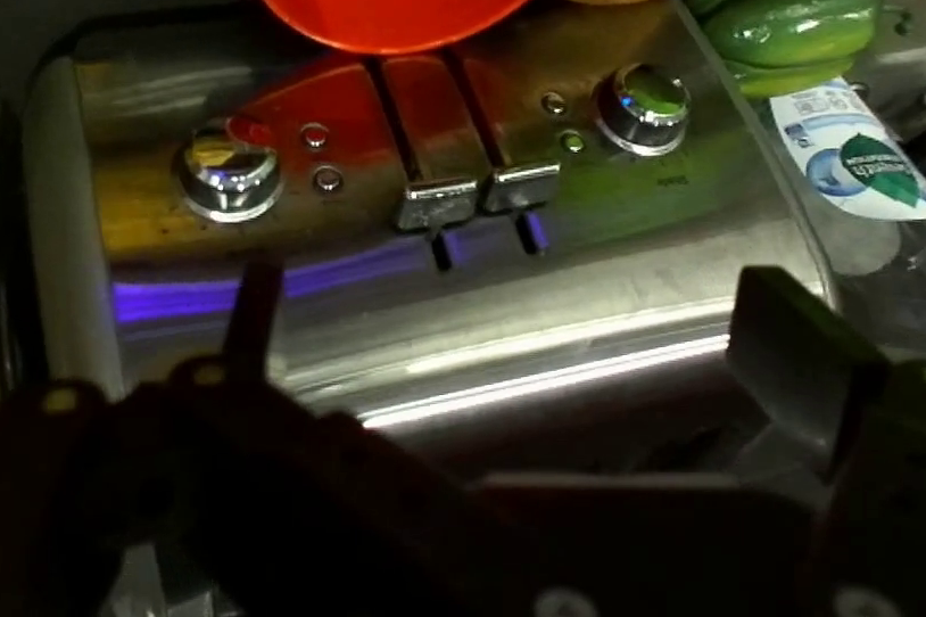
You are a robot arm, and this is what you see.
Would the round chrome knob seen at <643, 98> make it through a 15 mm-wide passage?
nope
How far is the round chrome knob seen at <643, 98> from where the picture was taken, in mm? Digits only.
318
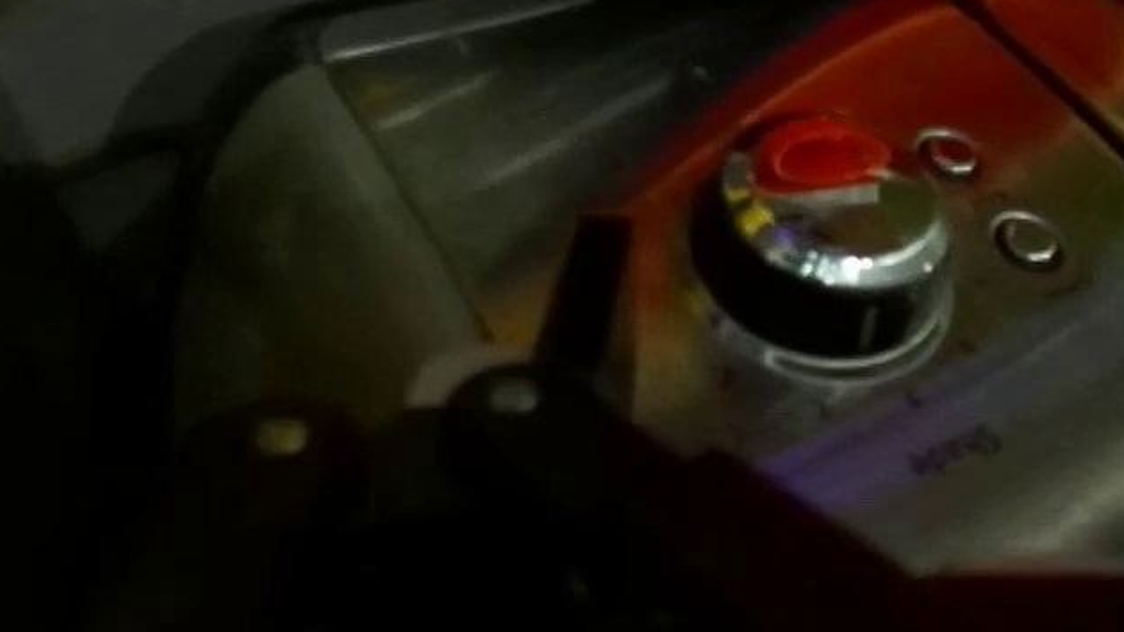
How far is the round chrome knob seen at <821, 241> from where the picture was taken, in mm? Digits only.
164
